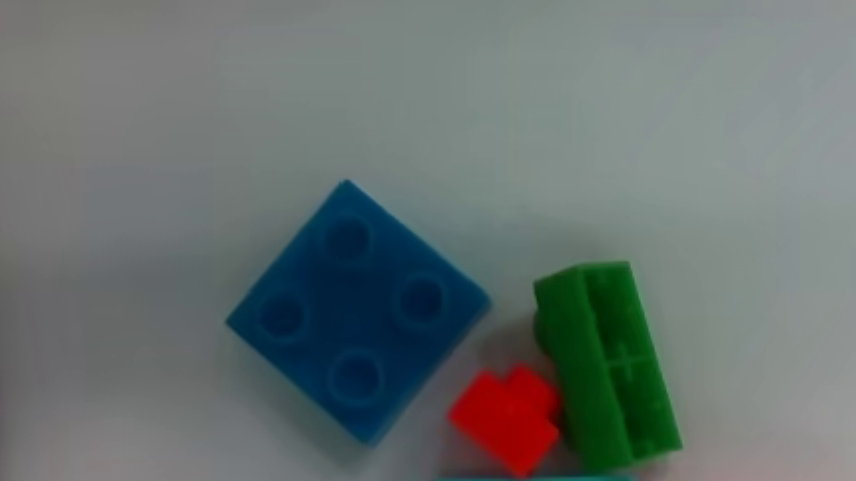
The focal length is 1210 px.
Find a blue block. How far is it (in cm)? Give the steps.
Pixel: (360, 310)
Opposite edges: (284, 251), (430, 373)
Apparent size = sqrt((430 - 284)^2 + (373 - 251)^2) = 190 px
Physical size: about 3.1 cm
Depth = focal length * physical size / apparent size = 1210 * 3.1 / 190 = 19.7 cm
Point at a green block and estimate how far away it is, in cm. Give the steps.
Pixel: (591, 320)
Opposite edges: (573, 269), (631, 464)
Apparent size = sqrt((631 - 573)^2 + (464 - 269)^2) = 203 px
Physical size: about 3.0 cm
Depth = focal length * physical size / apparent size = 1210 * 3.0 / 203 = 17.9 cm
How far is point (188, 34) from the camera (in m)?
0.210
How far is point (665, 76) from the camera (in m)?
0.202
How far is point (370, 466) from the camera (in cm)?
19.8
